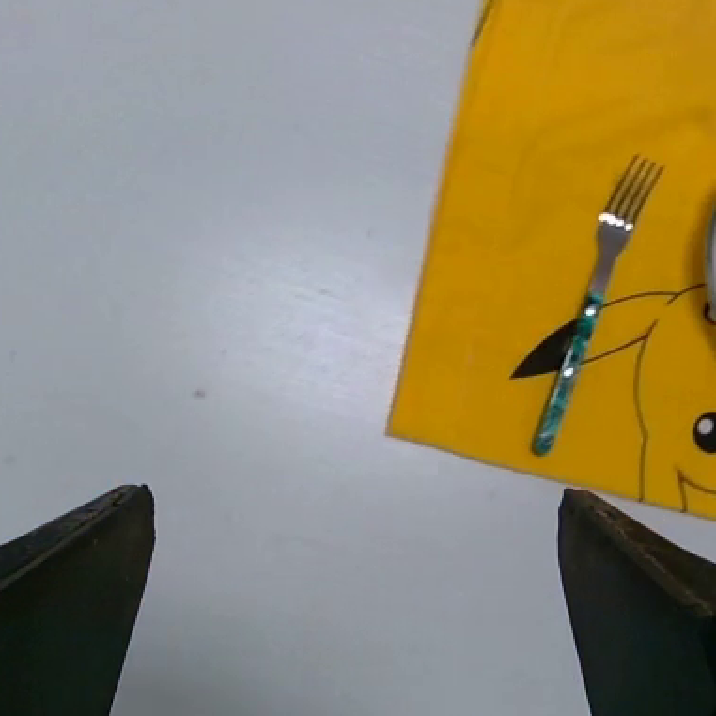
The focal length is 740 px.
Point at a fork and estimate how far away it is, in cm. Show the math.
Position in the image: (615, 222)
Opposite edges: (532, 442), (644, 159)
Apparent size = sqrt((644 - 532)**2 + (442 - 159)**2) = 304 px
Physical size ~ 21.8 cm
Depth = focal length * physical size / apparent size = 740 * 21.8 / 304 = 53.1 cm
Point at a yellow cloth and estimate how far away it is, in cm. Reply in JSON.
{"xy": [679, 66], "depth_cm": 52.9}
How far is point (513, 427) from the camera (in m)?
0.49
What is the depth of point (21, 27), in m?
0.47
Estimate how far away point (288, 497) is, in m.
0.47
